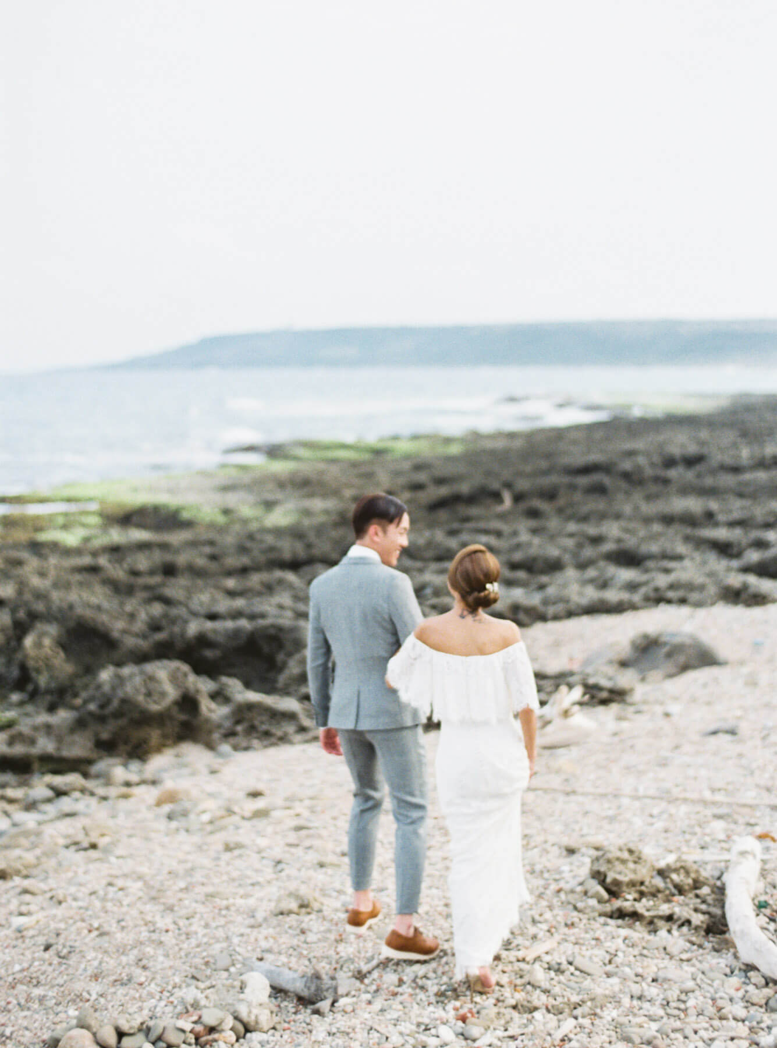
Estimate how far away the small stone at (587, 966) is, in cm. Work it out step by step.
Endpoints: (572, 959), (602, 973)
True span ≈ 13.9 cm
Span in pixels = sqrt((602 - 572)^2 + (973 - 959)^2) = 33 px
Focal length ≈ 950 px
Depth = focal length * true span / span in pixels = 950 * 13.9 / 33 = 400.2 cm
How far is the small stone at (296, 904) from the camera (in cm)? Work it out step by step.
Endpoints: (274, 905), (320, 903)
True span ≈ 23.1 cm
Span in pixels = sqrt((320 - 274)^2 + (905 - 903)^2) = 46 px
Depth = focal length * true span / span in pixels = 950 * 23.1 / 46 = 477.1 cm
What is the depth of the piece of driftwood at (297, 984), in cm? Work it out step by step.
Endpoints: (247, 968), (336, 989)
True span ≈ 39.0 cm
Span in pixels = sqrt((336 - 247)^2 + (989 - 968)^2) = 91 px
Depth = focal length * true span / span in pixels = 950 * 39.0 / 91 = 407.1 cm
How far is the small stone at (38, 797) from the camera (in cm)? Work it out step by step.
Endpoints: (24, 804), (55, 793)
True span ≈ 26.3 cm
Span in pixels = sqrt((55 - 24)^2 + (804 - 793)^2) = 33 px
Depth = focal length * true span / span in pixels = 950 * 26.3 / 33 = 757.1 cm
